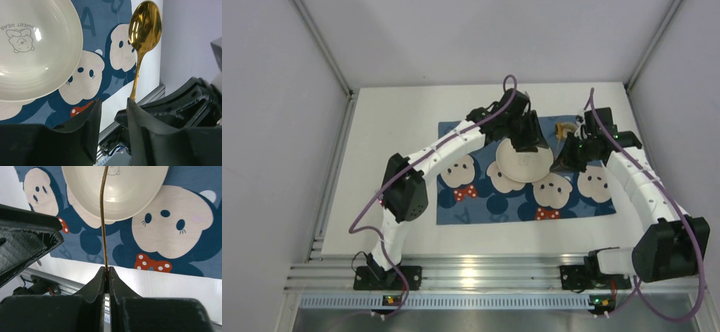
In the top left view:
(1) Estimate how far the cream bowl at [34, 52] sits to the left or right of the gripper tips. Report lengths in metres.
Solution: left: 0.137 m
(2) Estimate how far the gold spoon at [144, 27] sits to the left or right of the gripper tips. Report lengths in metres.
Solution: right: 0.037 m
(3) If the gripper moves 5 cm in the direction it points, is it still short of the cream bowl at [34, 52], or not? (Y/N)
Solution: Y
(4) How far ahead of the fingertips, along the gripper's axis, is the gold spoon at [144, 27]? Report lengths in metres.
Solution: 0.074 m
